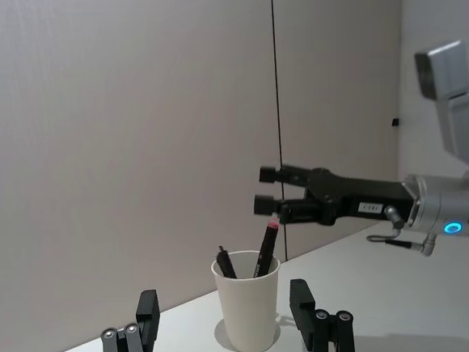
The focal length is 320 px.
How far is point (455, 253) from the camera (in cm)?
63.8
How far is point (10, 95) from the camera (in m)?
0.379
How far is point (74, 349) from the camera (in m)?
0.452
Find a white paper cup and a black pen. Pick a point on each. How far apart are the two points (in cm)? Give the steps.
White paper cup: pixel (248, 298), depth ≈ 38.4 cm
Black pen: pixel (223, 259), depth ≈ 41.1 cm
Offset in the image plane ≈ 5.1 cm
Depth offset = 41.1 - 38.4 = 2.7 cm
Straight-line distance = √(offset in the image plane² + depth offset²) = √(5.1² + 2.7²) = 5.8 cm
